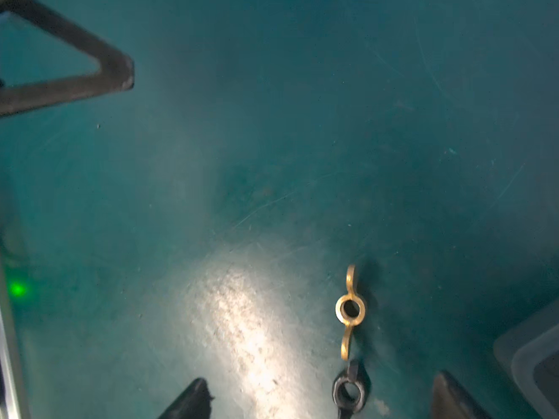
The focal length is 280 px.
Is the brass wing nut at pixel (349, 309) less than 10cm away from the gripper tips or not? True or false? True.
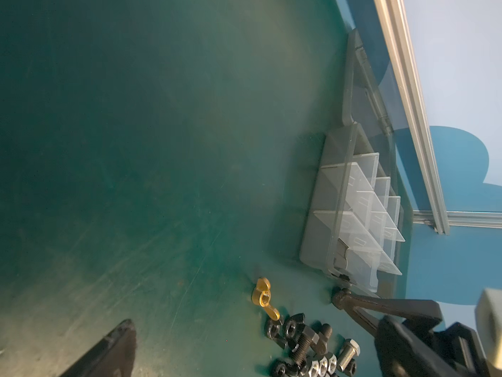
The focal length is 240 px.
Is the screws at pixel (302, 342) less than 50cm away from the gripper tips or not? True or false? True.
